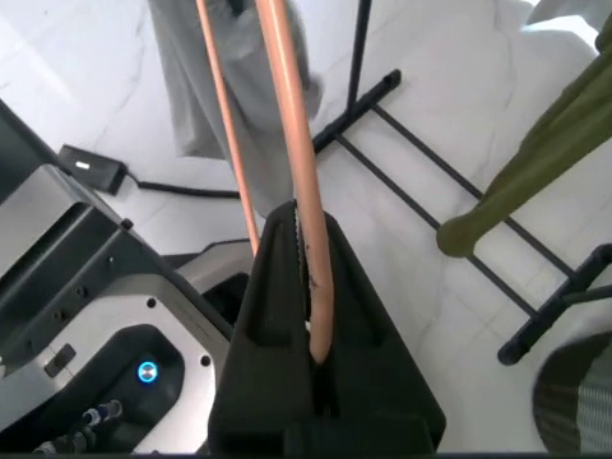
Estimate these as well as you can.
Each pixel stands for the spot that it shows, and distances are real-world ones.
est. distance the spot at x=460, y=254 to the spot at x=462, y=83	530 mm.
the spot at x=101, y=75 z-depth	1244 mm.
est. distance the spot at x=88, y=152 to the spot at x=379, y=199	842 mm.
